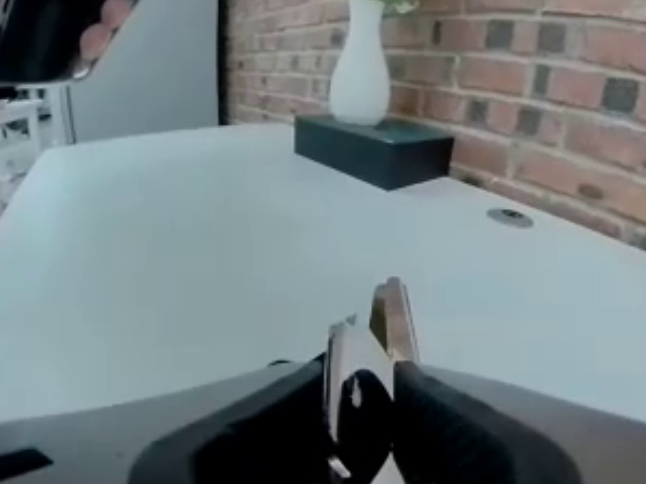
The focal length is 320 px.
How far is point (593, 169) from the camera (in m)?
0.39
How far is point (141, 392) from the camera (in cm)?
14.6
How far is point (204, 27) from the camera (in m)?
1.02
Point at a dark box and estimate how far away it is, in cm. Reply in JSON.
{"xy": [389, 154], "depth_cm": 44.5}
